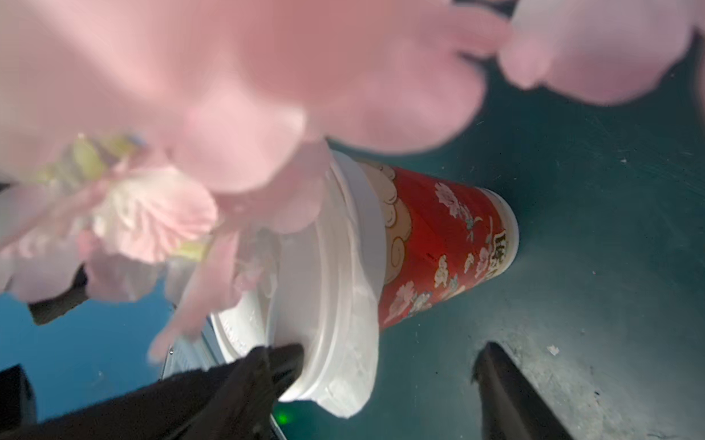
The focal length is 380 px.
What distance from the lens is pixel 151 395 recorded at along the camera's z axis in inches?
3.80

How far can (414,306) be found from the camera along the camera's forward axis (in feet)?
0.583

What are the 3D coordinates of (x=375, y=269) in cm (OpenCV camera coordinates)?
(0.8, 1.5, 13.2)

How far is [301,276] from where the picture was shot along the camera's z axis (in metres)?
0.124

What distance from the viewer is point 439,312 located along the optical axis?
1.002 feet

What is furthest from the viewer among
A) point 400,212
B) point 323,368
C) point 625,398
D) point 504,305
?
point 504,305

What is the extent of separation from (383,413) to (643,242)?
9.37 inches

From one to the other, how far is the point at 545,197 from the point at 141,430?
9.27 inches

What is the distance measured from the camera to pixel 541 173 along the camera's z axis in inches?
9.65

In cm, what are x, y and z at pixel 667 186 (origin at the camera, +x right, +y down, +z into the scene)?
(16.8, -1.8, 19.9)

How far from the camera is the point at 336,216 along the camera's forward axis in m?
0.125

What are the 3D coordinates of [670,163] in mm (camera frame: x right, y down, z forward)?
(170, -29, 197)

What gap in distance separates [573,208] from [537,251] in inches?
1.33

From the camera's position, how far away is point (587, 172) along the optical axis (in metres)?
0.225

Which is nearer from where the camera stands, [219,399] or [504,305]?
[219,399]

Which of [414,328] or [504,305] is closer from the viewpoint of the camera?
[504,305]

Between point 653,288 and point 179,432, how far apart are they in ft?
0.756

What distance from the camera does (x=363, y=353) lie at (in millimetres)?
131

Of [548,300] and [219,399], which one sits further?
[548,300]

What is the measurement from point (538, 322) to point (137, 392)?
23.0 centimetres

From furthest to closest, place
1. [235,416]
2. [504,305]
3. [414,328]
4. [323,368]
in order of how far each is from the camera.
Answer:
1. [414,328]
2. [504,305]
3. [323,368]
4. [235,416]

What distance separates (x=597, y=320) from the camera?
8.97 inches

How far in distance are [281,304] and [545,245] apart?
0.189 meters
